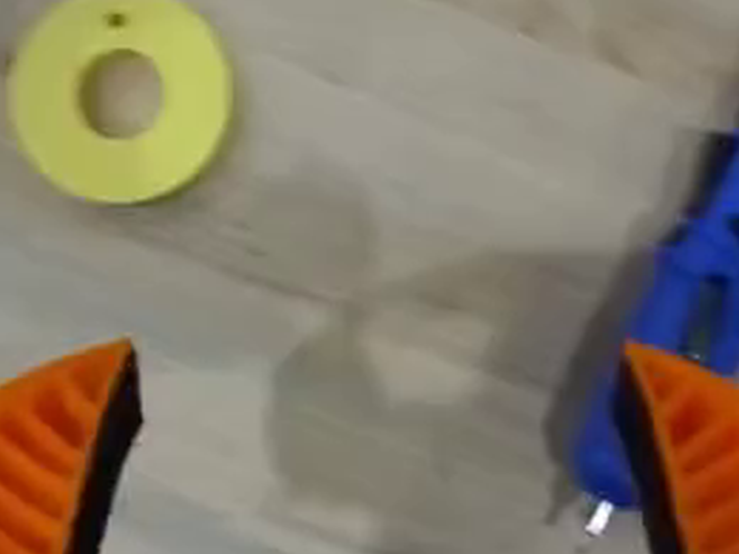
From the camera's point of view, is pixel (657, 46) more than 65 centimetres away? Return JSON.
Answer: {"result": false}
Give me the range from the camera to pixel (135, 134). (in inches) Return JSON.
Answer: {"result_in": 17.1}
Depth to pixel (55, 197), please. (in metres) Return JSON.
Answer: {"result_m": 0.439}
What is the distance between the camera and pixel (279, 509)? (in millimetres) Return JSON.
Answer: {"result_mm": 439}
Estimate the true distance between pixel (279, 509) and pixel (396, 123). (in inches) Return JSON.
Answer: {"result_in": 6.7}
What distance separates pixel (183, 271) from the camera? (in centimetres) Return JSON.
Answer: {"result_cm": 43.9}
